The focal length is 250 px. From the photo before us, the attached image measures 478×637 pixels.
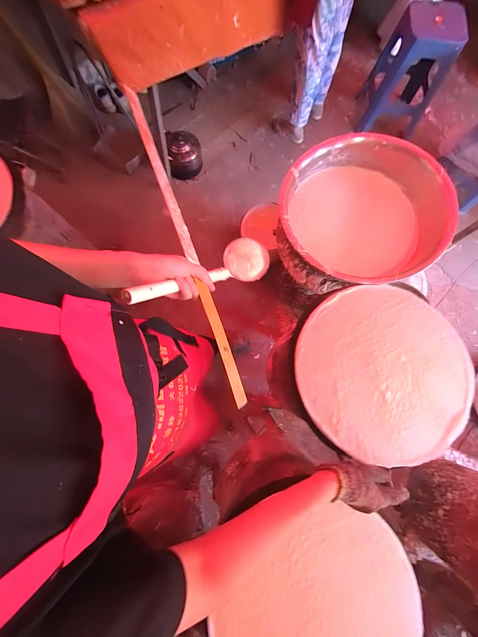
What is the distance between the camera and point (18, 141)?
1.324 m

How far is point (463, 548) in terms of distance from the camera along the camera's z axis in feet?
1.948

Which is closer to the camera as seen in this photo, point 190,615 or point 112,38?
point 190,615

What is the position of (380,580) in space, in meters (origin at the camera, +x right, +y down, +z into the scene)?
(0.253, 0.469, 0.447)

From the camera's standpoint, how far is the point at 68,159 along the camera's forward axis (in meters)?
1.440

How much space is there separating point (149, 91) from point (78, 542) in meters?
1.400

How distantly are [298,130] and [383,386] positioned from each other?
63.63 inches

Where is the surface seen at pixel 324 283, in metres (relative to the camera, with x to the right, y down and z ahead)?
(0.294, -0.120, 0.857)

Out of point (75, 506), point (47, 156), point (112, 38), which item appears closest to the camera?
point (75, 506)

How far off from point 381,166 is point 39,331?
1.074 meters

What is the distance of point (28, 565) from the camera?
6.59 inches

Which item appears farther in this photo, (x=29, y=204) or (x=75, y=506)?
(x=29, y=204)

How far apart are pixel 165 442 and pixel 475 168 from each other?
1979 mm

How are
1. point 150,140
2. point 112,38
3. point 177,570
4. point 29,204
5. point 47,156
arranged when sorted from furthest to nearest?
point 47,156
point 112,38
point 29,204
point 150,140
point 177,570

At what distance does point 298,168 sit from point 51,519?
3.244 feet

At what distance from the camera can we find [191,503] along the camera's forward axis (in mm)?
898

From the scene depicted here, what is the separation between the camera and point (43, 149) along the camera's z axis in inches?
54.36

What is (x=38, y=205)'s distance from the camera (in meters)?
0.768

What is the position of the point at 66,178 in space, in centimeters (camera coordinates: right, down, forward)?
(-101.7, -82.6, 146.9)

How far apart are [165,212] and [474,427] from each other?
79.14 inches

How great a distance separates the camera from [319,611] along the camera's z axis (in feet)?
1.437

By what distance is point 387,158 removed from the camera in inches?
33.07

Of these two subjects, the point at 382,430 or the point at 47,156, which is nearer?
the point at 382,430
